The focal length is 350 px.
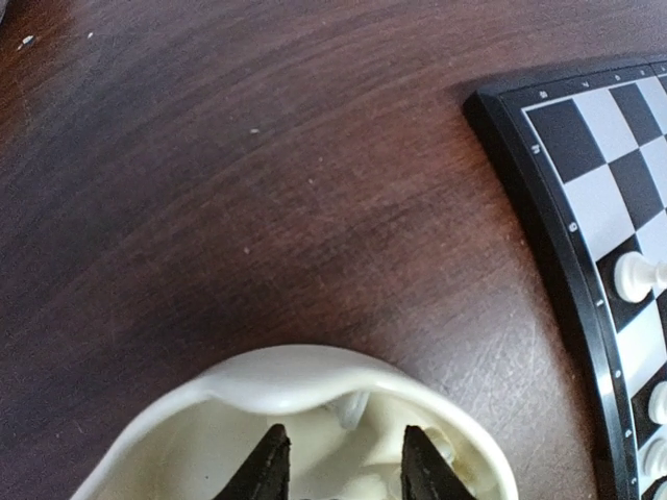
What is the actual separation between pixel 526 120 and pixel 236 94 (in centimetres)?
11.2

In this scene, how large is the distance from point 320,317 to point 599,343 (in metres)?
0.107

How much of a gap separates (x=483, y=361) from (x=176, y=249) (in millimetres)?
118

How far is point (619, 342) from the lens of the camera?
0.352 ft

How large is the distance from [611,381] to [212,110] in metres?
0.190

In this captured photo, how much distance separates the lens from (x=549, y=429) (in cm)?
11.8

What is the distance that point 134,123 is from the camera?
4.60 inches

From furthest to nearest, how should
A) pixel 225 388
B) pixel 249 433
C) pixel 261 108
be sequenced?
pixel 261 108, pixel 249 433, pixel 225 388

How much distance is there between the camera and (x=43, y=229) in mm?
109

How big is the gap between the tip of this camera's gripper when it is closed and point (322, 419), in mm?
15

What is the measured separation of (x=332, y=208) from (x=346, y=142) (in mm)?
26

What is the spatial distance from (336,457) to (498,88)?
0.146 m

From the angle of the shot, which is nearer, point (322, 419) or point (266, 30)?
point (322, 419)

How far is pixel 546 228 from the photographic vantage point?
0.110m

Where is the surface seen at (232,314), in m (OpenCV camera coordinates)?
(-0.037, 0.018, 0.113)

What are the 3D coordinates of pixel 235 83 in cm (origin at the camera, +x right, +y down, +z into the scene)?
(-4.3, -6.9, 12.2)

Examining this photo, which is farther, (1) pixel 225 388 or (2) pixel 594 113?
(2) pixel 594 113

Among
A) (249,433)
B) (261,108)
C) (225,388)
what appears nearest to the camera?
(225,388)

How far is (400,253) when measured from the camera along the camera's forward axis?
4.74 inches

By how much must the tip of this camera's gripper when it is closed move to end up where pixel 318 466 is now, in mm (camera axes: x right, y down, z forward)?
(-9, 16, 10)

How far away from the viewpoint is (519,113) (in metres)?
0.113

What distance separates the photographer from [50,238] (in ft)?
0.358

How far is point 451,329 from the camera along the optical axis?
0.119m

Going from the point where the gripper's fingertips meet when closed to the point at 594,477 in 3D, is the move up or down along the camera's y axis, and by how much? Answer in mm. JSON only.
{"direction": "down", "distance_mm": 53}

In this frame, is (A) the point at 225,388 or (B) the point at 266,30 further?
(B) the point at 266,30

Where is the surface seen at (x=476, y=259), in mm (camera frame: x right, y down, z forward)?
(49, 0, 123)

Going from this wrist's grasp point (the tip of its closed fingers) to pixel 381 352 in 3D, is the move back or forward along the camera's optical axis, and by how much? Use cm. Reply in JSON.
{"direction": "forward", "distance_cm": 2.3}
